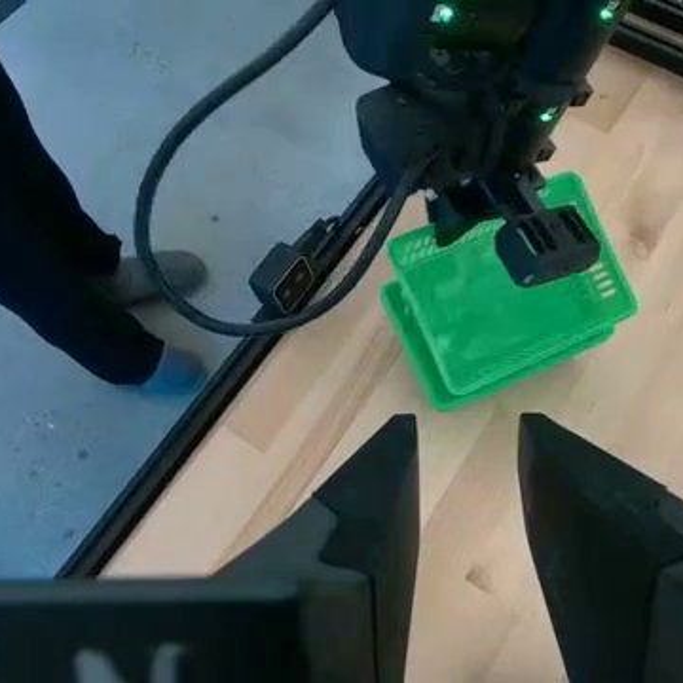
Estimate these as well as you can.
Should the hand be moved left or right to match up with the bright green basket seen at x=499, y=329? Looks like right.
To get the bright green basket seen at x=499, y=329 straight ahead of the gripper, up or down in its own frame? It's down in the gripper's frame.
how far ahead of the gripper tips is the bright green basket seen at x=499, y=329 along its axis Still 0.354 m.
